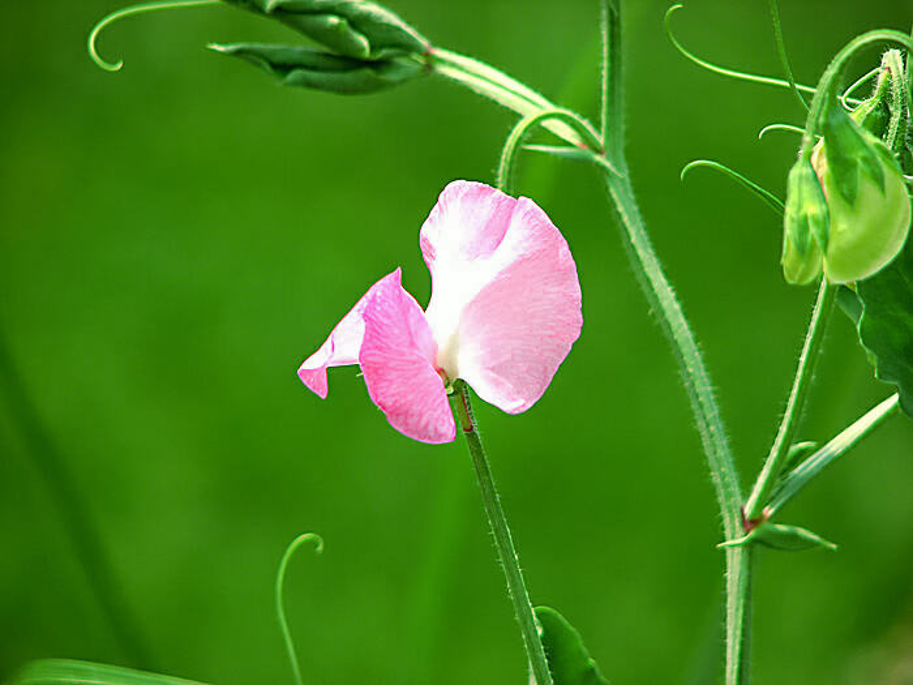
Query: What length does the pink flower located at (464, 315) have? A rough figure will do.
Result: ~4 cm
